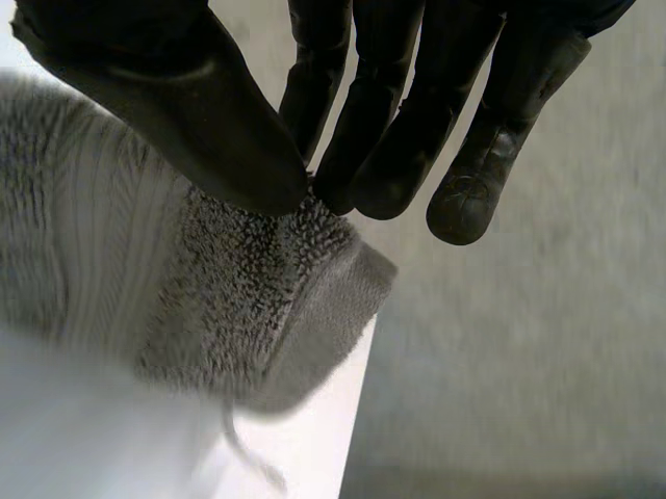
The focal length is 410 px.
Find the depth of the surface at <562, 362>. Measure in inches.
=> approx. 25.2 inches
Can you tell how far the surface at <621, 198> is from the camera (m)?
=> approx. 0.538 meters
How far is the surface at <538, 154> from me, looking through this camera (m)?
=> approx. 0.539 meters
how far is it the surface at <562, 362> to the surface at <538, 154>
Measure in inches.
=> approx. 13.1 inches
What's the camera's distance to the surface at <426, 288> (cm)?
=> approx. 64.1 centimeters
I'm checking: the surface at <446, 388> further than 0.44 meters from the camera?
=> yes
